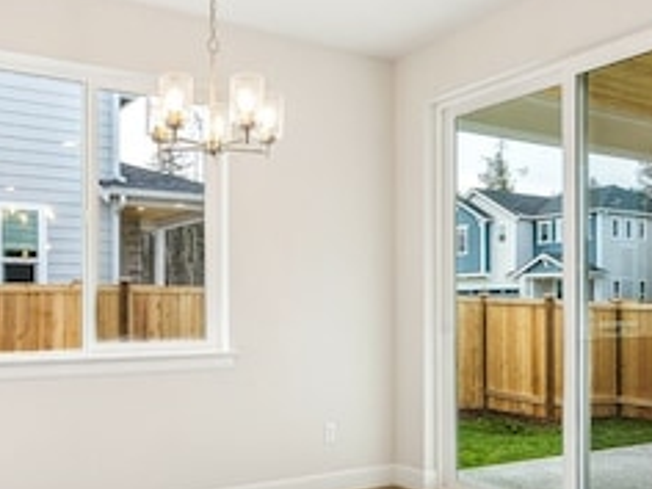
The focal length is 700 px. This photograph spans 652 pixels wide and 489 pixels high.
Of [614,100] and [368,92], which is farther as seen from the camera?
[368,92]

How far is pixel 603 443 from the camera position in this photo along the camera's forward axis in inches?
145

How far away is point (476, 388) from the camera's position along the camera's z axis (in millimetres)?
4479

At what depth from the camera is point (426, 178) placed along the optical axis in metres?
4.58

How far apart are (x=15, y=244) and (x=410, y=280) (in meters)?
2.46

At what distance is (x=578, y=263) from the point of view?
12.5 feet

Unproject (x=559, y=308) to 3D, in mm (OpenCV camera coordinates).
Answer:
(1196, 358, 3899)

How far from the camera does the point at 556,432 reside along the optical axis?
401 cm

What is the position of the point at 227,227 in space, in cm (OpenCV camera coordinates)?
(-60, -8, 403)

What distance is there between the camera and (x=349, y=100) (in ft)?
15.2

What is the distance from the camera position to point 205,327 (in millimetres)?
3980

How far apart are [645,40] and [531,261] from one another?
122cm

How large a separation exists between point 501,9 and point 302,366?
2.31 meters

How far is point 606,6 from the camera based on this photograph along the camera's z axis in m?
3.60

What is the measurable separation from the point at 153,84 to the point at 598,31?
2.26m

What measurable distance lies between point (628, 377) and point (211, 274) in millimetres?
2226

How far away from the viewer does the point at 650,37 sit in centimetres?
348

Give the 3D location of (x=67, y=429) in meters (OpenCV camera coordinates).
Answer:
(-1.33, 0.95, 3.35)

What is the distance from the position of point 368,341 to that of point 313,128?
1.41 metres
